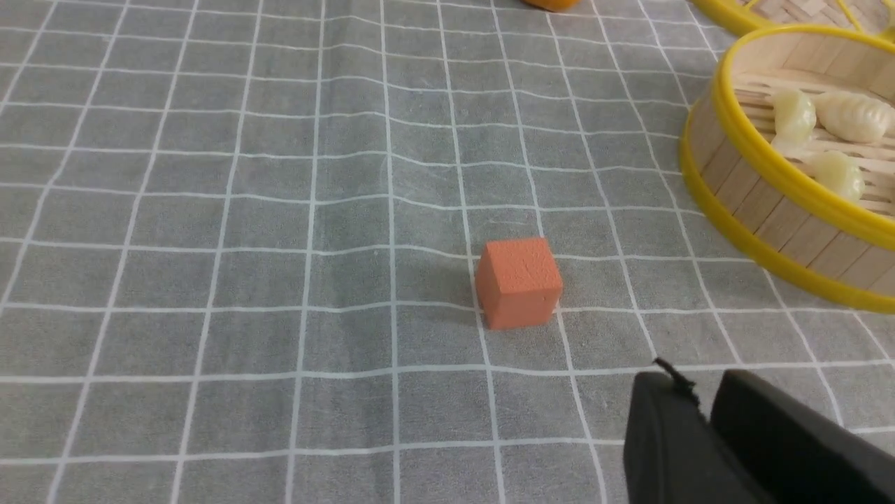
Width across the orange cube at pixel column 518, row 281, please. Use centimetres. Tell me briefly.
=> Probably around 4.9 cm.
